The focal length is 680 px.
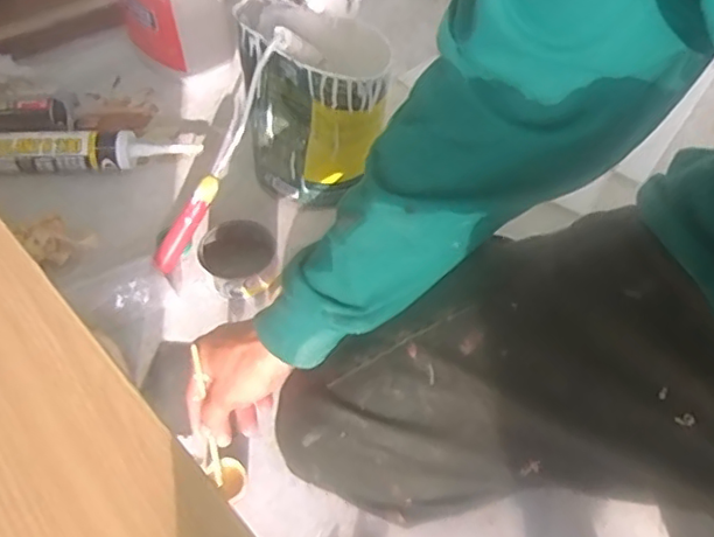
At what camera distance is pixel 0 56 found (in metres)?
0.945

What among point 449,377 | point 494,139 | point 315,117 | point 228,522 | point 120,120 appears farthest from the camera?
point 120,120

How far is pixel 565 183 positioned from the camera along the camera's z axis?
1.364ft

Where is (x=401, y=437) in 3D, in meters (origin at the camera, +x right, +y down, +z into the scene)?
(0.034, 0.127, 0.521)

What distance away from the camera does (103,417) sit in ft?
0.975

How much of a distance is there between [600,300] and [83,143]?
67.2 cm

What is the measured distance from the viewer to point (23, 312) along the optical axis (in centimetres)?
32.4

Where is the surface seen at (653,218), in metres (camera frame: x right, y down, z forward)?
(0.185, -0.031, 0.425)

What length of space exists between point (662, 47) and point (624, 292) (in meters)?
0.156

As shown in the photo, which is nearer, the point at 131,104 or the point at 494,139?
the point at 494,139

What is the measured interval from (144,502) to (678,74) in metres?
0.348

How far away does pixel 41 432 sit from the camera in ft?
0.951

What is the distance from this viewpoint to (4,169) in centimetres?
88.6

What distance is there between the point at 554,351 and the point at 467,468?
12.3 cm

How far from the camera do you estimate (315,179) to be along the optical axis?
0.795 metres

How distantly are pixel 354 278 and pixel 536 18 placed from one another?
0.219 meters

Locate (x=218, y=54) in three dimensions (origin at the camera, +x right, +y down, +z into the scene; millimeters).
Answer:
(-207, -320, 990)

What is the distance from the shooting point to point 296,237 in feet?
2.740

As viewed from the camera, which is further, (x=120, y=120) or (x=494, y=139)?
(x=120, y=120)

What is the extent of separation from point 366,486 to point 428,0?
0.894 metres

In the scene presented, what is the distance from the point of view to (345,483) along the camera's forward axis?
579mm

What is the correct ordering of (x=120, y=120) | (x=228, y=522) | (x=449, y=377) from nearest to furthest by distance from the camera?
1. (x=228, y=522)
2. (x=449, y=377)
3. (x=120, y=120)

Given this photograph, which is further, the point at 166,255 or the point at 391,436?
the point at 166,255
